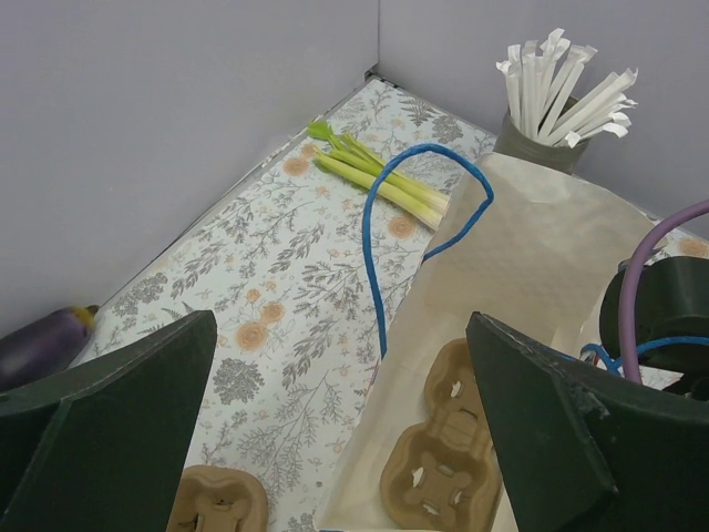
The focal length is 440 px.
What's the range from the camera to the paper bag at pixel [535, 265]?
Maybe 0.41m.
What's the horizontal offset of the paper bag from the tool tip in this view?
0.18m right.
